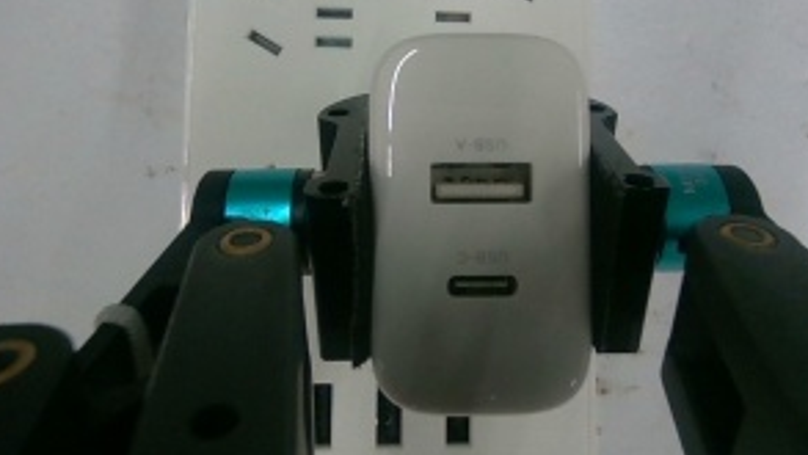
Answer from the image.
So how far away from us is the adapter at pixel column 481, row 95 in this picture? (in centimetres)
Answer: The adapter at pixel column 481, row 95 is at a depth of 9.3 centimetres.
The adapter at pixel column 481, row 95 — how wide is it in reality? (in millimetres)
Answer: From the image, the width of the adapter at pixel column 481, row 95 is estimated at 32 millimetres.
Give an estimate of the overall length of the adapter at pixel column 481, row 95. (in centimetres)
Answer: At full length, the adapter at pixel column 481, row 95 measures close to 5.8 centimetres.
